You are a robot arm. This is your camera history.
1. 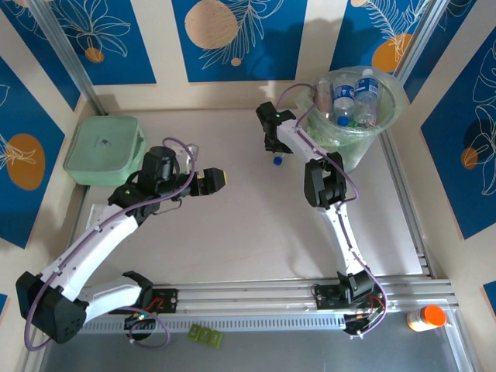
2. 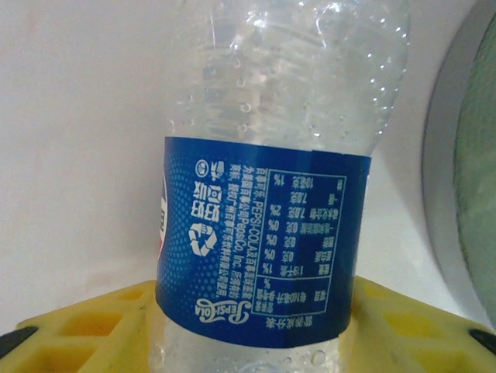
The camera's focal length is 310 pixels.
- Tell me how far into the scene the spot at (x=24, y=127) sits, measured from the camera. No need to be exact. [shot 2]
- 104 mm
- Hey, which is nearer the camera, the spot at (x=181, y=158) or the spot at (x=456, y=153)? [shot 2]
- the spot at (x=181, y=158)
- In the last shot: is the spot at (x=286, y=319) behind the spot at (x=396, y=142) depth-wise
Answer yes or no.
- no
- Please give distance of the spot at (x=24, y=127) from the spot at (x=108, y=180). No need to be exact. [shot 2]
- 33 mm
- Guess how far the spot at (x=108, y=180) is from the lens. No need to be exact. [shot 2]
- 109 mm
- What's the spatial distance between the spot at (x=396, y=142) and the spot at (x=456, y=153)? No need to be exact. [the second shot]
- 22 mm
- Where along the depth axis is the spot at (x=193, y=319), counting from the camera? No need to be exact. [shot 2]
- 66 mm
